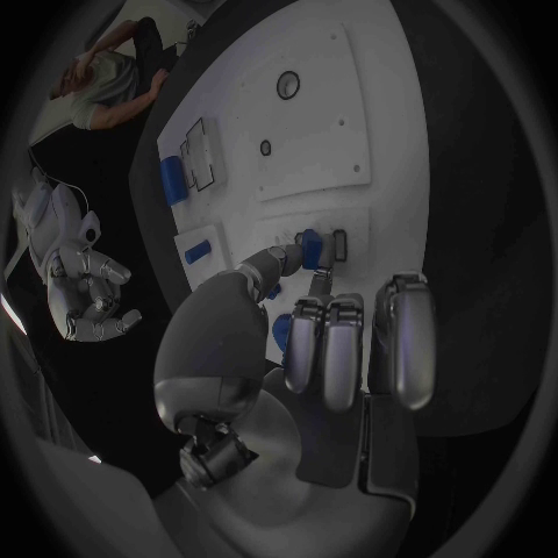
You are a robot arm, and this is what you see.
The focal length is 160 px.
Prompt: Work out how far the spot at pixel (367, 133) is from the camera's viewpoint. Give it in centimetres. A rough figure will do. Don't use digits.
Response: nine centimetres

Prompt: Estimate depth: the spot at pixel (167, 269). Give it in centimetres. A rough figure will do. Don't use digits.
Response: thirty-nine centimetres

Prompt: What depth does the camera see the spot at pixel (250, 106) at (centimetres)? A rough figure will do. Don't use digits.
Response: twelve centimetres

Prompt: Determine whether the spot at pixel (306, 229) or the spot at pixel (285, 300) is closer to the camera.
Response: the spot at pixel (306, 229)

